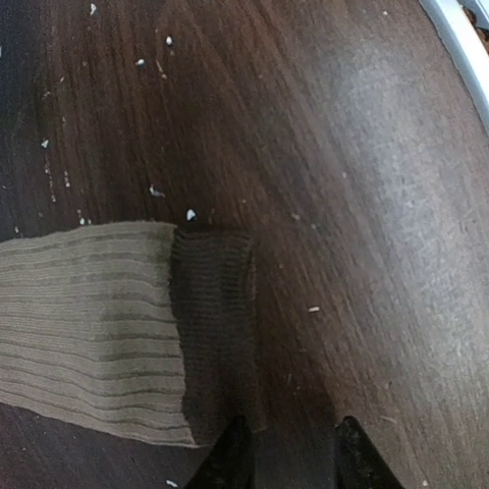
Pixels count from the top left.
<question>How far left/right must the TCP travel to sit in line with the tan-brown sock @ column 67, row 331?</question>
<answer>Left by 3.5 inches.</answer>
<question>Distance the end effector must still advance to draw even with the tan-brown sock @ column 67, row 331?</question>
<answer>1.1 inches.</answer>
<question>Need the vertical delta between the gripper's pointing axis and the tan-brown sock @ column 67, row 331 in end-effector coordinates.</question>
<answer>Up by 0.5 inches.</answer>
